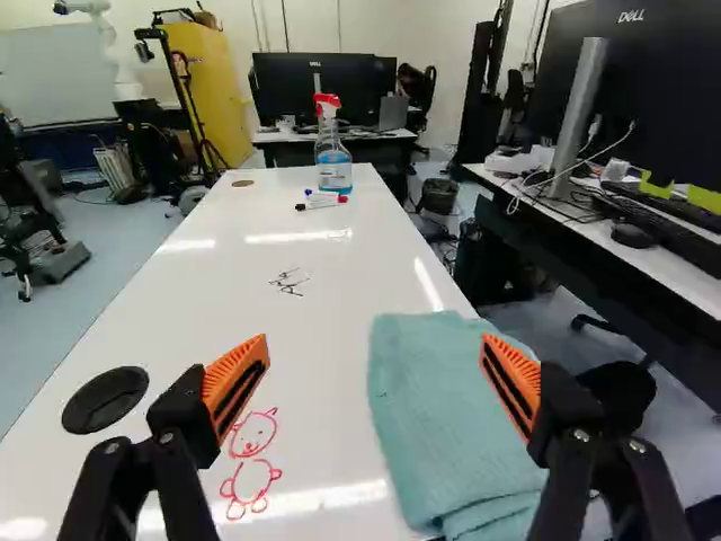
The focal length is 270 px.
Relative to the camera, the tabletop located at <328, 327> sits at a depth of 16 in.
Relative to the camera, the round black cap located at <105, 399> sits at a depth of 12 in.
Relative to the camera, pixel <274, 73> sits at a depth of 57 in.
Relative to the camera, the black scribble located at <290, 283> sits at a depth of 20 in.
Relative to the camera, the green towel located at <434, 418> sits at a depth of 11 in.
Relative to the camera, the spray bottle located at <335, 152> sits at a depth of 32 in.
